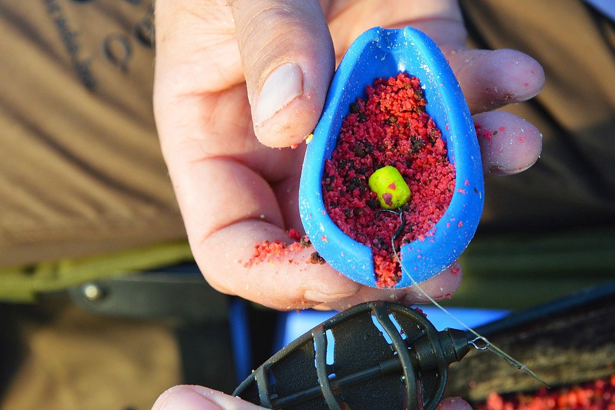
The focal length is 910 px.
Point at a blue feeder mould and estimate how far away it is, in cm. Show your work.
Location: (452, 129)
Edges: (395, 287), (399, 29)
Span in pixels = √((399 − 395)² + (287 − 29)²) = 258 px
True span ≈ 6.3 cm
Distance = focal length × true span ÷ span in pixels = 910 × 6.3 ÷ 258 = 22.2 cm
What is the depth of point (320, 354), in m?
0.219
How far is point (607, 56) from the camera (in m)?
0.316
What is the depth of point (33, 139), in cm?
30.9
